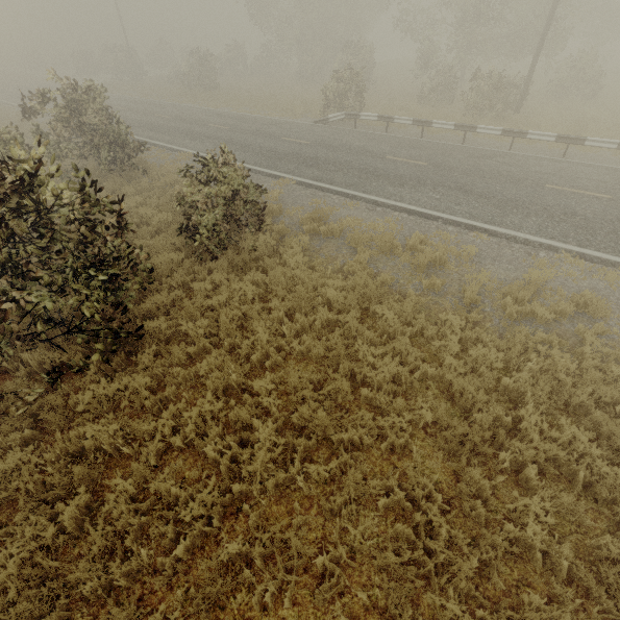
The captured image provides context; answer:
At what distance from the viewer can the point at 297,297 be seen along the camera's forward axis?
708 cm

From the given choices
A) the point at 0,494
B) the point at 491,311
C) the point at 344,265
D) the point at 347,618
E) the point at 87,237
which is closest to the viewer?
the point at 347,618

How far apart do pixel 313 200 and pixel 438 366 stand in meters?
7.46

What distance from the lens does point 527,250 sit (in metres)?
8.62

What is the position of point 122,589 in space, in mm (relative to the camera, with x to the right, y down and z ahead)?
(-2196, 3262, 3939)

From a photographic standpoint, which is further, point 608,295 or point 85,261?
point 608,295

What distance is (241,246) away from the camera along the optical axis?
9.08m

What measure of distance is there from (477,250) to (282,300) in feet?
15.9

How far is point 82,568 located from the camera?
3869 millimetres

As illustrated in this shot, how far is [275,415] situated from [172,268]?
16.0 feet

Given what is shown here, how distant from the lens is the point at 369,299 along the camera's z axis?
733 cm

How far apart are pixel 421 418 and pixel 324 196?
869 centimetres

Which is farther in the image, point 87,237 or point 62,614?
point 87,237

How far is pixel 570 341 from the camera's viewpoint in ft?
20.8

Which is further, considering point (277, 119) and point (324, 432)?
point (277, 119)

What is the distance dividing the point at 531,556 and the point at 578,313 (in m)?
4.95

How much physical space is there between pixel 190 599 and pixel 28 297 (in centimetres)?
454

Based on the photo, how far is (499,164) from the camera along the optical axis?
12.7m

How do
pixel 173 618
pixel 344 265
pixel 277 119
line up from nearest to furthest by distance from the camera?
pixel 173 618 → pixel 344 265 → pixel 277 119

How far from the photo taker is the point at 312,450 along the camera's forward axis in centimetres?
510

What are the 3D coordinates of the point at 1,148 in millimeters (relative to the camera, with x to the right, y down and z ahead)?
(-8541, -4475, 9075)

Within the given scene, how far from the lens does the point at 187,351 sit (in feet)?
21.6
